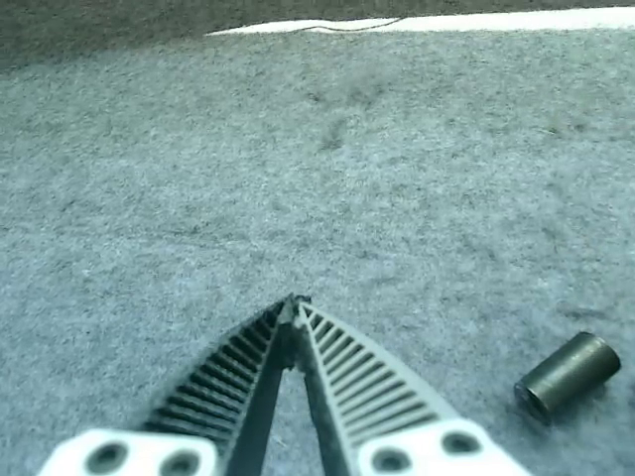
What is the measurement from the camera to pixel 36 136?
31.7 centimetres

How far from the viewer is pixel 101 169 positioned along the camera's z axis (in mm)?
285

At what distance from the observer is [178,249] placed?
0.778ft

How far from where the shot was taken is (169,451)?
0.069 m

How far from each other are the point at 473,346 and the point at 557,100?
0.159 metres

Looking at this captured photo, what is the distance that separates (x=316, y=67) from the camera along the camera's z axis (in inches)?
12.17

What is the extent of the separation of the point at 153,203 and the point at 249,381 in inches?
7.46

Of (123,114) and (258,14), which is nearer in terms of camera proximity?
(123,114)

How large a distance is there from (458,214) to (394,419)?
6.13 inches

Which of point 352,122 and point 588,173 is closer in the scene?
point 588,173

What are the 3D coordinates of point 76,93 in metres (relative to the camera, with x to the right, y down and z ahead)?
(-0.183, -0.109, 0.341)

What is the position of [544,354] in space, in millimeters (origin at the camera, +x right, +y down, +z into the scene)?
(89, 46, 177)

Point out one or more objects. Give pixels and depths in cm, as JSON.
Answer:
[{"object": "loose sleeve", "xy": [568, 375], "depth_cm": 15.7}]

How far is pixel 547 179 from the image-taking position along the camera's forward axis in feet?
0.734

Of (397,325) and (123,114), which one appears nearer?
(397,325)

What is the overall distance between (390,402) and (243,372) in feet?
0.106

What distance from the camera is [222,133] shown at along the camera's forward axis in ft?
0.936

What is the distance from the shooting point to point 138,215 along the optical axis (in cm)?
25.6
